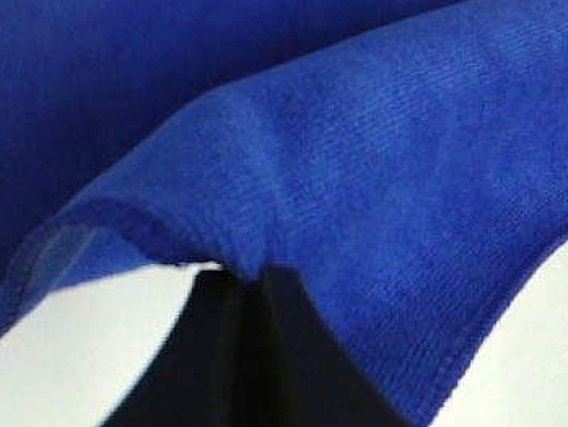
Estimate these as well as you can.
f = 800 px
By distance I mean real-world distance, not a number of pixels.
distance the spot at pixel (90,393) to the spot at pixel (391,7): 17.5 cm
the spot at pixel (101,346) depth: 24.2 cm
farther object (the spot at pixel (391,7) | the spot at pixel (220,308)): The spot at pixel (391,7)
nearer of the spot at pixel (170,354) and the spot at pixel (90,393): The spot at pixel (170,354)
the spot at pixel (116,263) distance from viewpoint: 23.9 cm
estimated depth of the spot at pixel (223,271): 11.8 cm
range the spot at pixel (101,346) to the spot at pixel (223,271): 13.5 cm
